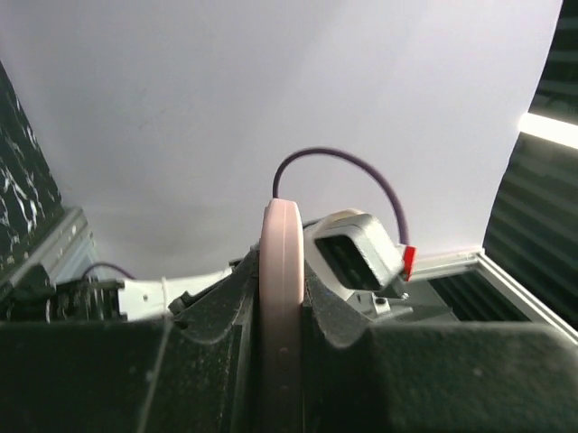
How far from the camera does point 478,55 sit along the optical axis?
0.657m

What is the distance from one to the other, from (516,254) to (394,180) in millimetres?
2351

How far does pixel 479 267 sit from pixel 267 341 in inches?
38.07

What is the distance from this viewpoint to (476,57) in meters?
0.658

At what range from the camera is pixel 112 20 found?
0.572 m

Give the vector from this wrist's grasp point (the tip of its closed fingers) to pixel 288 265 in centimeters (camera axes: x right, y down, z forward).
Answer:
(0.4, -0.5, -4.6)

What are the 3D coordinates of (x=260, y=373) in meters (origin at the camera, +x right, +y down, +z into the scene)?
(-0.006, 0.041, 0.093)

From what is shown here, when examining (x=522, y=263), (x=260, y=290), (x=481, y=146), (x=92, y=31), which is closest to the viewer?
(x=260, y=290)

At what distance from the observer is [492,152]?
77.4 centimetres

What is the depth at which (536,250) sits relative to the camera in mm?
2395

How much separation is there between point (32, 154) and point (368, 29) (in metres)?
0.620

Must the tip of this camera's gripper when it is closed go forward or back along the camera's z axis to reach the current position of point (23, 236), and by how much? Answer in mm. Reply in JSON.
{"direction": "forward", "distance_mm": 397}

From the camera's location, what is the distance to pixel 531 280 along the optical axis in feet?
8.017

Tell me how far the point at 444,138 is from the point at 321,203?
29.2 cm

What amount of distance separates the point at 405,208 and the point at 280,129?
0.353 m

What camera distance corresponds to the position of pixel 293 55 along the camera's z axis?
24.45 inches

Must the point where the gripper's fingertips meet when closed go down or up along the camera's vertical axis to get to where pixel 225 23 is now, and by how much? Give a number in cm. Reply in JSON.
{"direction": "up", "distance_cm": 34.7}

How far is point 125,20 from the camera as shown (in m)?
0.574

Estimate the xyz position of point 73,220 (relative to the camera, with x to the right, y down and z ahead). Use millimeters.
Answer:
(-417, 2, 701)

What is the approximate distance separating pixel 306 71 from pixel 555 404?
0.671 metres

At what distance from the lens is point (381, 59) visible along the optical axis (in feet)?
2.099

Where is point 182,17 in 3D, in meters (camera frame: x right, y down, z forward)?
(-0.164, -0.334, 0.579)

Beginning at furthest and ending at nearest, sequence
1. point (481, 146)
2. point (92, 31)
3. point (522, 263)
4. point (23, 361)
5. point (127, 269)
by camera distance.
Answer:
point (522, 263)
point (127, 269)
point (481, 146)
point (92, 31)
point (23, 361)

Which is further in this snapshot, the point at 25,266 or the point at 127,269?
the point at 127,269

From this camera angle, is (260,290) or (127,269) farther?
(127,269)

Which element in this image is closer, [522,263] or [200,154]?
[200,154]

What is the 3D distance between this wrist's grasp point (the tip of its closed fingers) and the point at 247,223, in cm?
64.8
